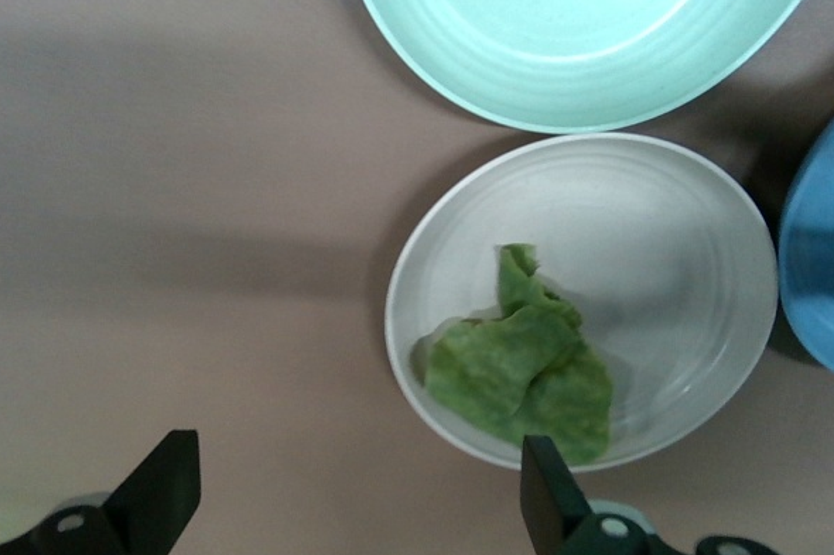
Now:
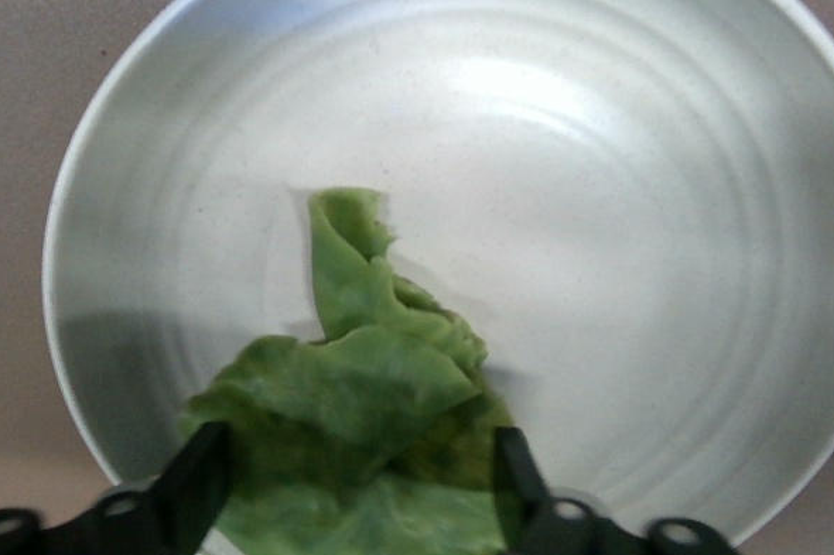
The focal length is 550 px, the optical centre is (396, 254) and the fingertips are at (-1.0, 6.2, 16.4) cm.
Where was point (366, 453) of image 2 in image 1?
[523, 373]
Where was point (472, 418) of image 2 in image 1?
[576, 355]
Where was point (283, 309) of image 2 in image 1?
[481, 303]
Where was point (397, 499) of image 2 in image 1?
[540, 396]
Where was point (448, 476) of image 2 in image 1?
[565, 383]
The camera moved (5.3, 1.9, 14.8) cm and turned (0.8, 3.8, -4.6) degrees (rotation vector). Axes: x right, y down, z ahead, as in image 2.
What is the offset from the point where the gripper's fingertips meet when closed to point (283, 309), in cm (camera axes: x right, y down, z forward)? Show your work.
Match in image 1: (481, 303)
Lens distortion: small
Without the rotation = (481, 303) rotated by (-0.8, -3.8, 4.6) degrees = (440, 315)
Shift in x = 440 - 283 = 157 px
Pixels from centre = 440 - 396 = 44 px
Depth = (focal length * move right - pixels from centre * move ahead) / shift = (550 * 5.3 - 44 * 14.8) / 157 = (2915 - 651.2) / 157 = 2263.8 / 157 = 14.4 cm
Right of the camera = (x - centre x) * depth / focal length = (283 - 396) * 14.4 / 550 = -3.0 cm
Down from the camera = (y - centre y) * depth / focal length = (309 - 254) * 14.4 / 550 = 1.4 cm
Offset = (right, down, depth) - fingertips = (-3.0, 1.4, 14.4) - (-1.0, 6.2, 16.4) = (-2.0, -4.8, -2.0) cm
Would the fingertips close on that exact spot? no
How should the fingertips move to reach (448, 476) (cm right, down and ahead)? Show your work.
Match in image 1: (565, 383)
Lens distortion: small
Without the rotation = (565, 383) rotated by (-0.8, -3.8, 4.6) degrees = (515, 400)
Shift in y = 400 - 476 = -76 px
Pixels from centre = 400 - 254 = 146 px
Depth = (focal length * move down - pixels from centre * move ahead) / shift = (550 * 1.9 - 146 * 14.8) / (-76) = (1045 - 2160.8) / (-76) = -1115.8 / (-76) = 14.7 cm
Right of the camera = (x - centre x) * depth / focal length = (448 - 396) * 14.7 / 550 = 1.4 cm
Down from the camera = (y - centre y) * depth / focal length = (476 - 254) * 14.7 / 550 = 5.9 cm
Offset = (right, down, depth) - fingertips = (1.4, 5.9, 14.7) - (-1.0, 6.2, 16.4) = (2.4, -0.3, -1.7) cm
Would the fingertips close on that exact spot? maybe
